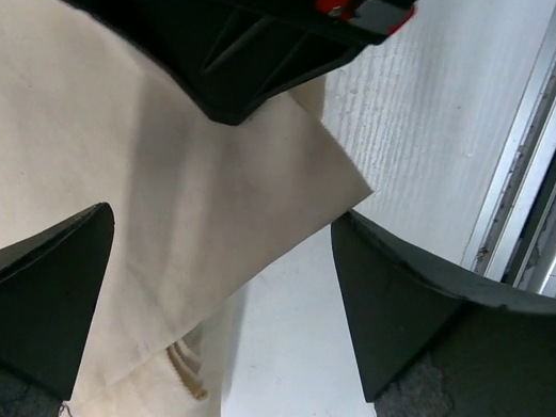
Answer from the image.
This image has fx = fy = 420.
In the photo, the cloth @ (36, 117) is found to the left of the gripper.
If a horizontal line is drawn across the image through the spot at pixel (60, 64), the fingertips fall below it.
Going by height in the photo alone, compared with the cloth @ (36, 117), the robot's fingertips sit lower.
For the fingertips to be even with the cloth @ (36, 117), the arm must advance 49 mm.
